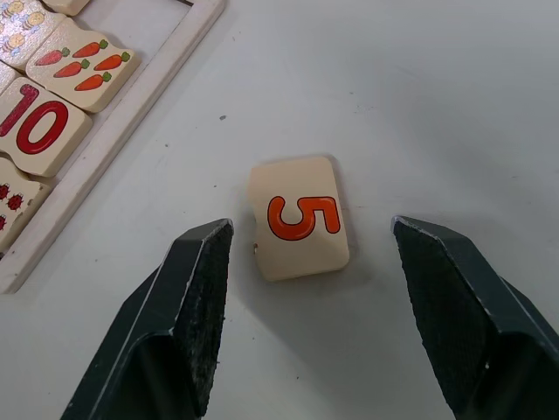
**How wide is the tile at column 301, row 241, so I know how far to open the claw?**
1.1 inches

**How big is the tile at column 301, row 241 along its longest side?**
1.5 inches

**Depth-wise, which is further back, the pale-wood puzzle board at column 179, row 26 or the tile at column 301, row 241?**
the pale-wood puzzle board

